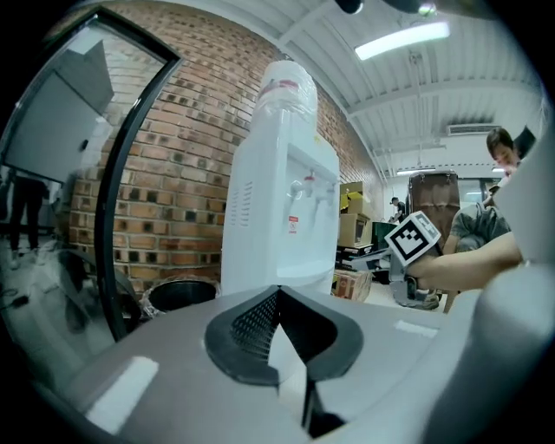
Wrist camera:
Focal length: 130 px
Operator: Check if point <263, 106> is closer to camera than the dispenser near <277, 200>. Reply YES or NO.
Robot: NO.
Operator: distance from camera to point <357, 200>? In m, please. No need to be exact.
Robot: Roughly 0.79 metres.
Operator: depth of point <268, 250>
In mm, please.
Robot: Point <268, 250> sits about 247 millimetres away.
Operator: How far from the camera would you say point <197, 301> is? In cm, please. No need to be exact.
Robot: Roughly 42 centimetres from the viewpoint.
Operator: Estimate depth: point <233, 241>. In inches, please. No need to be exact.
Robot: 14 inches.
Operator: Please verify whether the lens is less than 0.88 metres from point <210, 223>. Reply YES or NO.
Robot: YES.
